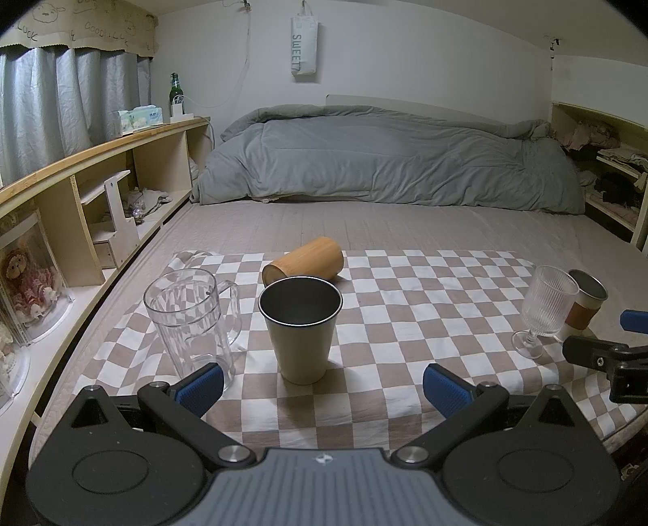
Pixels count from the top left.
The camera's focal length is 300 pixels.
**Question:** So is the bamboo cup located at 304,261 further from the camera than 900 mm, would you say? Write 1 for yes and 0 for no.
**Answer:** 0

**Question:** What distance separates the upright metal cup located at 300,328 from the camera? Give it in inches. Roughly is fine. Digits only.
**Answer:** 11

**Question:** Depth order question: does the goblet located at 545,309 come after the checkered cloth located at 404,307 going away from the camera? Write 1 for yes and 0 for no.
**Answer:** 0

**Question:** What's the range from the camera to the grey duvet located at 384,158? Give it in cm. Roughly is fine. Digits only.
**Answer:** 108

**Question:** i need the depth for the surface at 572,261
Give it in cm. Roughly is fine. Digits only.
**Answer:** 77

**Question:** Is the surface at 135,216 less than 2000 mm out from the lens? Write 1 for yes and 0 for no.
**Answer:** 1

